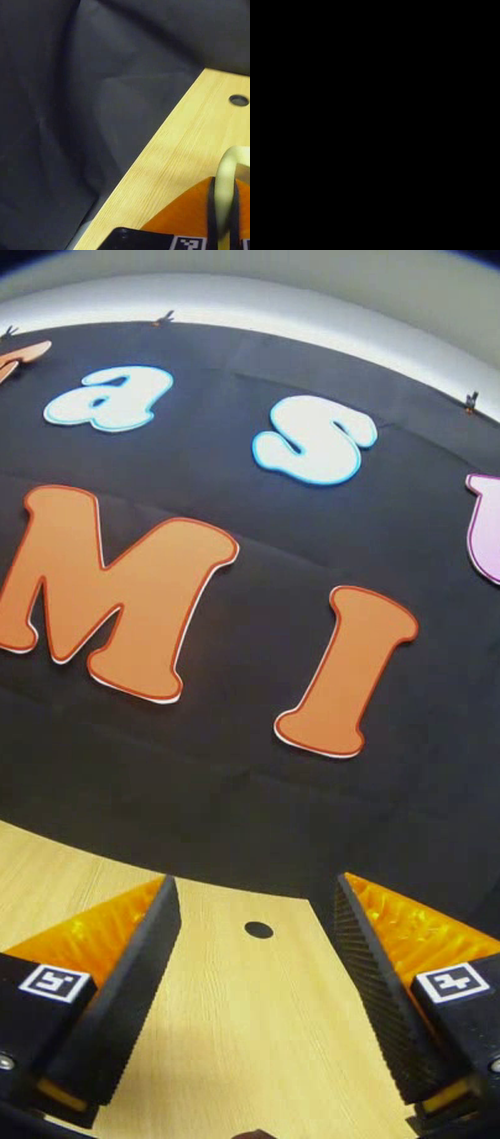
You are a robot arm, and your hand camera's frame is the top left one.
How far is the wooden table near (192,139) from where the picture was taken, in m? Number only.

0.404

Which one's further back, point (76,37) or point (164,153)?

point (76,37)

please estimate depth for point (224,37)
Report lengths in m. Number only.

0.474

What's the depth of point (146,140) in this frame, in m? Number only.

0.764

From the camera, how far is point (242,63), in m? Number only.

0.507

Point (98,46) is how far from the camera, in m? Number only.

0.632

